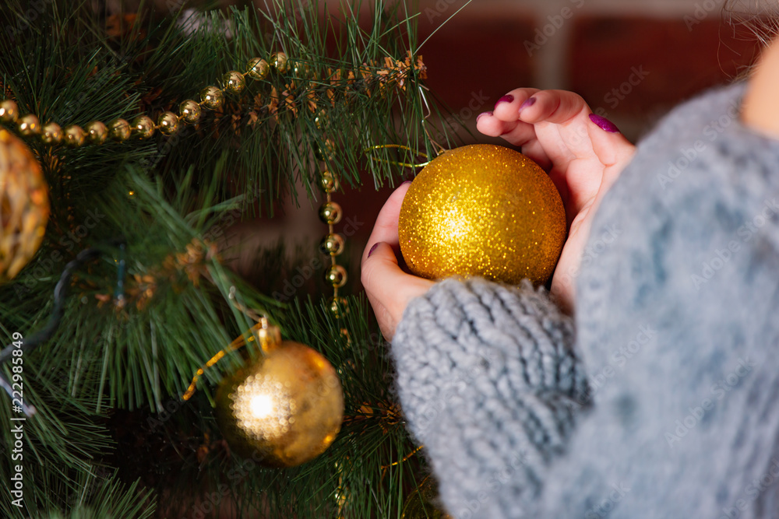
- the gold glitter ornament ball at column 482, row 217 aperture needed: 0.080 meters
